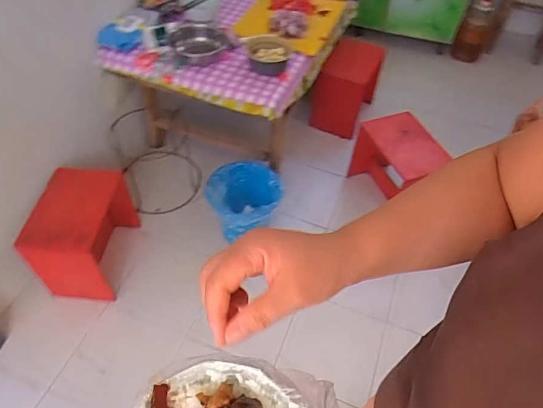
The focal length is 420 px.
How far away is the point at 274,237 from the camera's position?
12.60 inches

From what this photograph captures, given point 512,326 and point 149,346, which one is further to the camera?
point 149,346

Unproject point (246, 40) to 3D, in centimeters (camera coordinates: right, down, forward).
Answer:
(-8.6, -57.2, 147.8)

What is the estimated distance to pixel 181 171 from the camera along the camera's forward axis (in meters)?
1.881

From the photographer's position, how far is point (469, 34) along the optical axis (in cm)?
247.9

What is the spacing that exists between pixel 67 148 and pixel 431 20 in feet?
7.026

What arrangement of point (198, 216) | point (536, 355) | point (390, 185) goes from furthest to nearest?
point (390, 185) → point (198, 216) → point (536, 355)

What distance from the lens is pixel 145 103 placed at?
1.819 m

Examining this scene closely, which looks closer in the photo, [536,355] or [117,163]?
[536,355]

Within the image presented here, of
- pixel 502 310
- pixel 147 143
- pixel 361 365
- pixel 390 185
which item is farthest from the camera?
pixel 390 185

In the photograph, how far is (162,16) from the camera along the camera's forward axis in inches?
61.81

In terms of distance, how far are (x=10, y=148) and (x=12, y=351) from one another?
670 millimetres

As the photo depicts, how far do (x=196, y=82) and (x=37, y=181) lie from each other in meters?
0.719

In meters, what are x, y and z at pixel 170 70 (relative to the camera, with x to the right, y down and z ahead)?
(-0.328, -0.437, 1.378)

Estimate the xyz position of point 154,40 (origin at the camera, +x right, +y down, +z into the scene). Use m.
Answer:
(-0.405, -0.568, 1.464)

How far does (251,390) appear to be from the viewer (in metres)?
0.353

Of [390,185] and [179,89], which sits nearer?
[179,89]

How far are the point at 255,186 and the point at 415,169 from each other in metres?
0.596

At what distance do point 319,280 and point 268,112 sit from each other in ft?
3.512

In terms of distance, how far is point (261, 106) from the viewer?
1.318m

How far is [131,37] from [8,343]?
108.4 centimetres

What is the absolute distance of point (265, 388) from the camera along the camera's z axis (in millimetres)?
346

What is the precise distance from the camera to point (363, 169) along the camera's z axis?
6.413 feet
